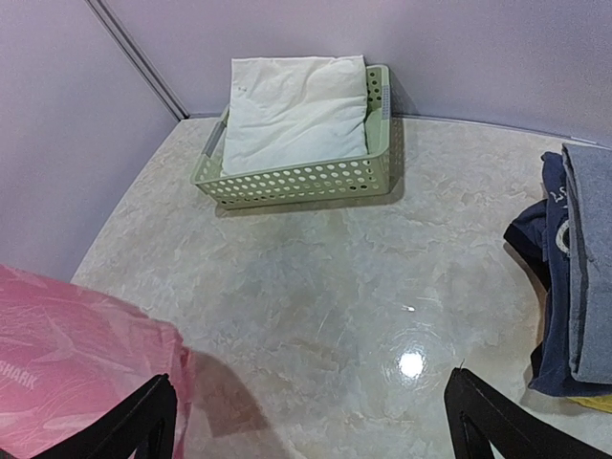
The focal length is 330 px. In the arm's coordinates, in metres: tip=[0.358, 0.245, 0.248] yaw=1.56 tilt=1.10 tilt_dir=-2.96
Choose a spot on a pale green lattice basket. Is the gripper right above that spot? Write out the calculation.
Pale green lattice basket: at (360, 176)
Going straight down, the gripper lands at: (399, 417)
Gap right in the picture ≈ -0.001 m
Gap up in the picture ≈ 0.273 m
Picture right, in the arm's axes = (cos(yaw), sin(yaw)) = (cos(1.56), sin(1.56)) = (0.011, 1.000)
Picture up, in the arm's axes = (-sin(yaw), cos(yaw)) = (-1.000, 0.011)
Move = gap right * picture right + gap up * picture up = -0.001 * (0.011, 1.000) + 0.273 * (-1.000, 0.011) = (-0.273, 0.002) m
New position = tip + move = (0.358, 0.245) + (-0.273, 0.002) = (0.085, 0.247) m
Distance to move = sqrt((-0.273)^2 + 0.002^2) = 0.273 m
Lined up (within 0.02 m)? 0.273 >= 0.02, so no
